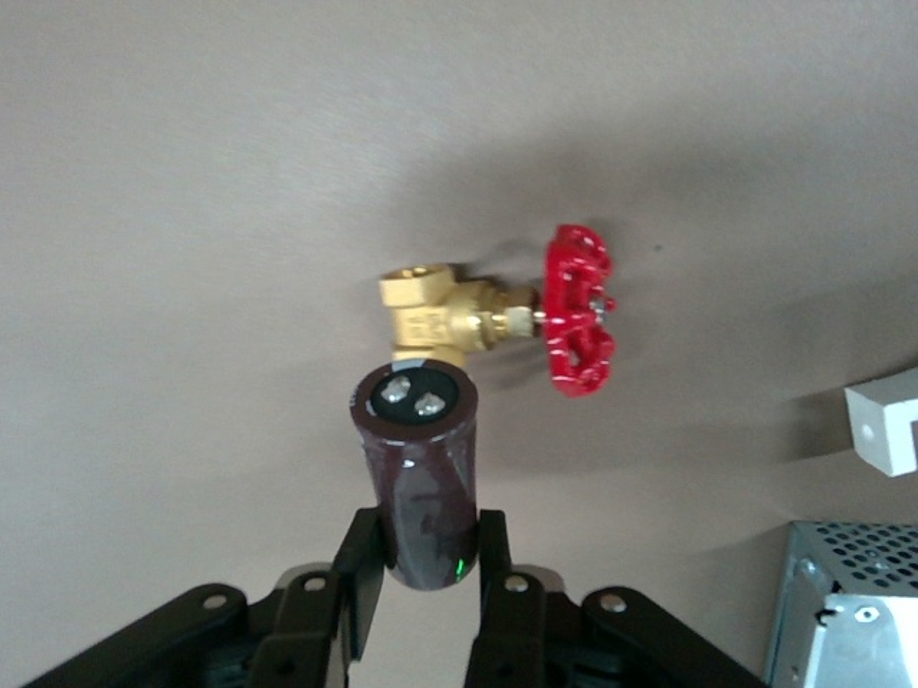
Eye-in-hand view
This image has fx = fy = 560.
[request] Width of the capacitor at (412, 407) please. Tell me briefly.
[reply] The capacitor at (412, 407) has a width of 2.5 centimetres.
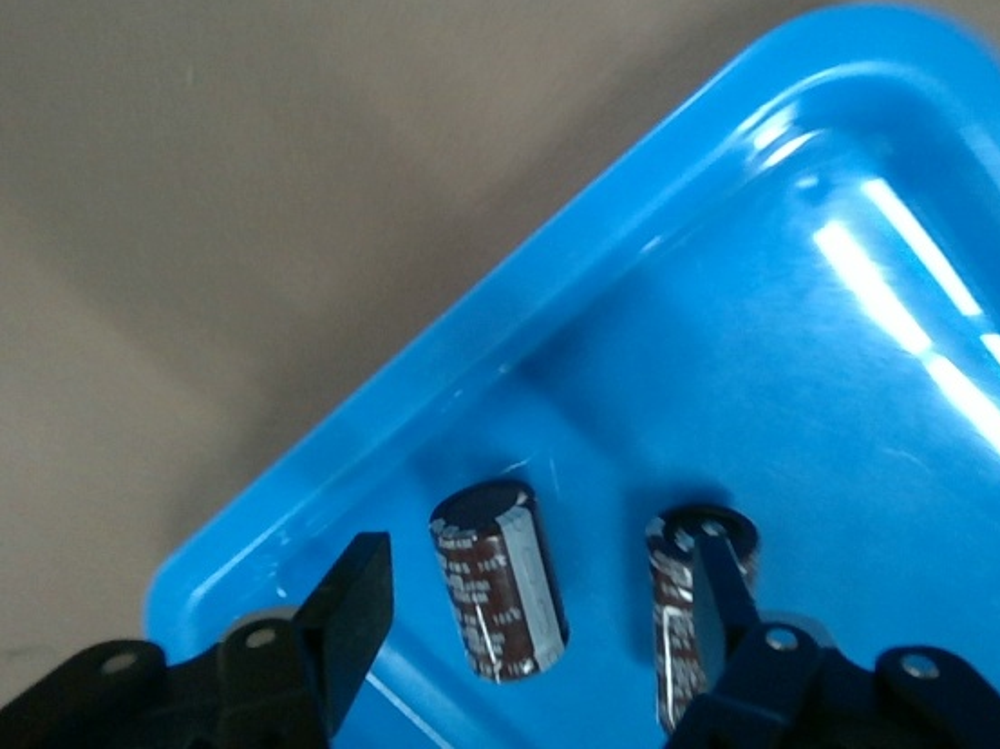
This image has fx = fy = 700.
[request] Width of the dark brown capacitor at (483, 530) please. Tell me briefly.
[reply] The dark brown capacitor at (483, 530) has a width of 2.8 centimetres.
